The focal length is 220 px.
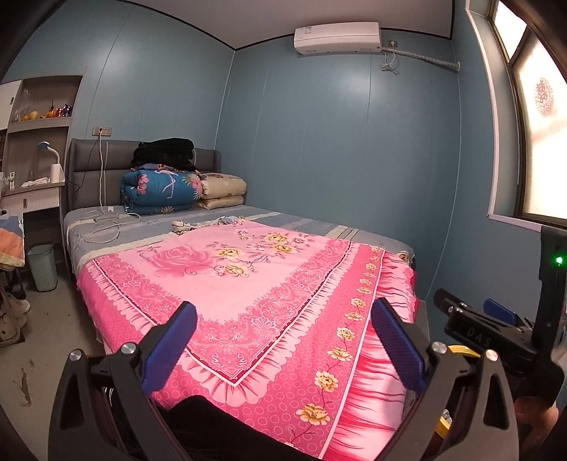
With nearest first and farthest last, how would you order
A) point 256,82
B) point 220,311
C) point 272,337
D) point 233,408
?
point 233,408 → point 272,337 → point 220,311 → point 256,82

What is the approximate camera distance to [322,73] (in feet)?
5.608

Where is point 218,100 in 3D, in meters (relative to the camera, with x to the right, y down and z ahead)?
(-0.842, -1.830, 2.318)

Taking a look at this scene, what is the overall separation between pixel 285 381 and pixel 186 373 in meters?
0.182

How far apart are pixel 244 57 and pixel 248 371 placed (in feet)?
10.600

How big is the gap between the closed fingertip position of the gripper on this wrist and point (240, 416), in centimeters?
27.7

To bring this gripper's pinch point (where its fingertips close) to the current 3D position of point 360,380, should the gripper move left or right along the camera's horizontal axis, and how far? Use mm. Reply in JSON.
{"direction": "right", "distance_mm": 151}

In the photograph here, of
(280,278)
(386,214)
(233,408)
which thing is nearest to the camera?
(233,408)

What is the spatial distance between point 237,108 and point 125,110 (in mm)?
1362

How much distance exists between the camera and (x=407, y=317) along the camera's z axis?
0.571 metres

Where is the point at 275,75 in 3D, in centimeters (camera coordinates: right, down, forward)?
(-8.8, -188.4, 195.8)

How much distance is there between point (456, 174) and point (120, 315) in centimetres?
217.4

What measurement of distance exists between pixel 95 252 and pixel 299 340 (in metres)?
0.896

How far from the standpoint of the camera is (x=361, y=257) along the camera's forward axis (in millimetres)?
1024

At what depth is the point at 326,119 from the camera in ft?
5.934

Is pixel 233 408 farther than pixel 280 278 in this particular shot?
No

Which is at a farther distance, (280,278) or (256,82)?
(256,82)

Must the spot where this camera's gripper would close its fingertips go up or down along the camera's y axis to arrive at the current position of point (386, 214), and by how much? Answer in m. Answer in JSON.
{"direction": "up", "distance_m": 0.260}

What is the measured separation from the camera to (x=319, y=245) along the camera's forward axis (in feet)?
3.773

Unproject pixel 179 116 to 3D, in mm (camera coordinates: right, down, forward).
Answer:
(-1160, -1401, 1956)

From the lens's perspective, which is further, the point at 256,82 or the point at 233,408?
the point at 256,82

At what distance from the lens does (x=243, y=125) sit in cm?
229.6

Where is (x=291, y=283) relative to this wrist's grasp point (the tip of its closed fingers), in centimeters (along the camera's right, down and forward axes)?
(2.8, 11.3, 61.5)

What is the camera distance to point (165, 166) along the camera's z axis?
1.483 m

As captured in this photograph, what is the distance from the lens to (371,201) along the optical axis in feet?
5.766

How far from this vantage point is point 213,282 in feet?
2.239

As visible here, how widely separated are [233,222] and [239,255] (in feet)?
1.836
